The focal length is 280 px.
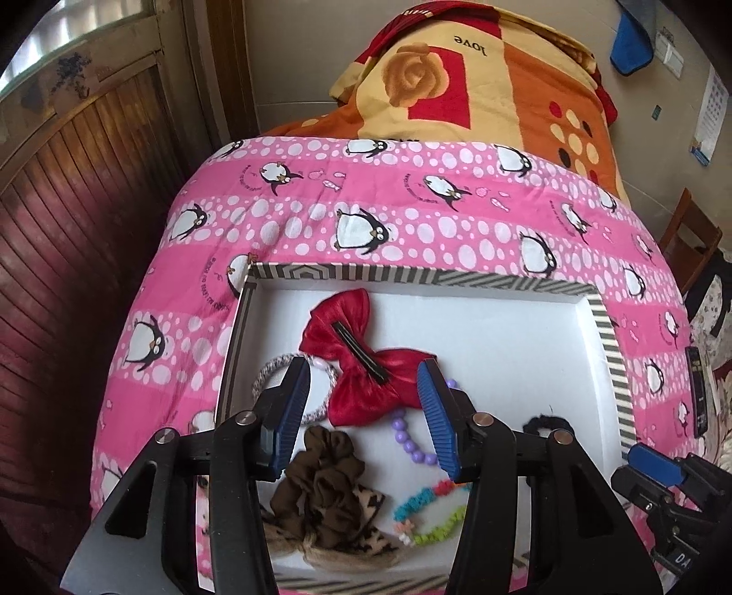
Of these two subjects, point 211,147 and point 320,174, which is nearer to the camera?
point 320,174

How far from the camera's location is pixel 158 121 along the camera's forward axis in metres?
0.30

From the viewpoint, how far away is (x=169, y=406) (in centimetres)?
17.0

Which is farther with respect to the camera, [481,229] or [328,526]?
[481,229]

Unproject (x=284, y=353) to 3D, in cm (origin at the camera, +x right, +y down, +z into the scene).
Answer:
(-5.9, 4.0, 20.5)

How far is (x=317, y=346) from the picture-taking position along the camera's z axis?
0.20m

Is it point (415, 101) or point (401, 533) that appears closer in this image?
point (401, 533)

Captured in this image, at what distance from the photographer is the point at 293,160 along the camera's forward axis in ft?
1.00

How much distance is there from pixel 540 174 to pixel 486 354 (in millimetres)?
262

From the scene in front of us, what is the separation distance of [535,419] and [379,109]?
17.15 inches

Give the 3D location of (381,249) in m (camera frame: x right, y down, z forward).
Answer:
(0.018, -0.046, 0.258)

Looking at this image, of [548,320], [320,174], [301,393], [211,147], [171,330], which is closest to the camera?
[301,393]

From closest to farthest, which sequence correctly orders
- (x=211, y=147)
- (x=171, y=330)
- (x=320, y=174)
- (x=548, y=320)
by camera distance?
(x=171, y=330), (x=548, y=320), (x=320, y=174), (x=211, y=147)

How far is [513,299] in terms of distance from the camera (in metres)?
0.24

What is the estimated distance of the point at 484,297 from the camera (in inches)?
9.35

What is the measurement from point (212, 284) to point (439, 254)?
0.21 meters

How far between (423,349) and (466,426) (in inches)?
5.57

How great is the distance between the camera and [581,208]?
0.29 m

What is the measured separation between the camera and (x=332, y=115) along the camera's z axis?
0.40 metres

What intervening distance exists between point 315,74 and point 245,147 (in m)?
0.32

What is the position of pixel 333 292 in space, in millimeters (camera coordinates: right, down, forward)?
(-24, -6, 233)

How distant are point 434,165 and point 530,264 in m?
0.16

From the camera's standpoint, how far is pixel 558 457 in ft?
0.18
